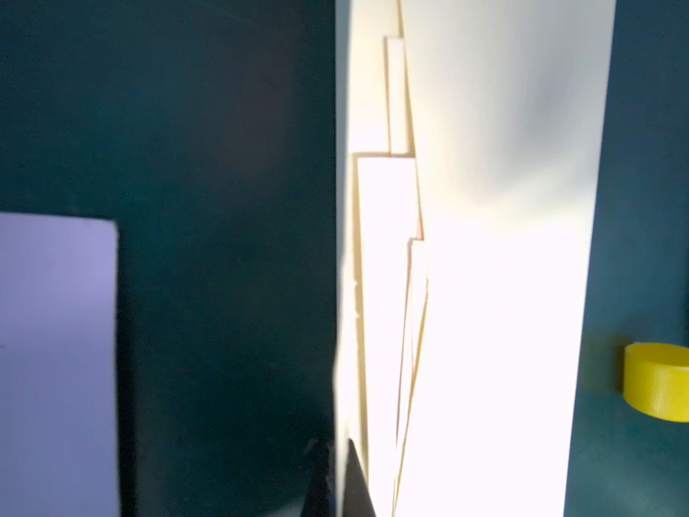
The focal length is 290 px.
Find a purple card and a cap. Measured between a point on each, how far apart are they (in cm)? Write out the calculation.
Purple card: at (17, 358), depth: about 7.0 cm
Cap: at (668, 382), depth: about 12.2 cm
Offset across the image: about 21.9 cm
Depth offset = 12.2 - 7.0 = 5.2 cm
Distance = sqrt(offset across the image^2 + depth offset^2) = sqrt(21.9^2 + 5.2^2) = 22.5 cm
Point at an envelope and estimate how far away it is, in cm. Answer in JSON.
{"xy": [488, 313], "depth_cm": 10.9}
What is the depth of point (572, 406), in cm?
13.2
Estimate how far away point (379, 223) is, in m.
0.091
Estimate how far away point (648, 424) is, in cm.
15.3
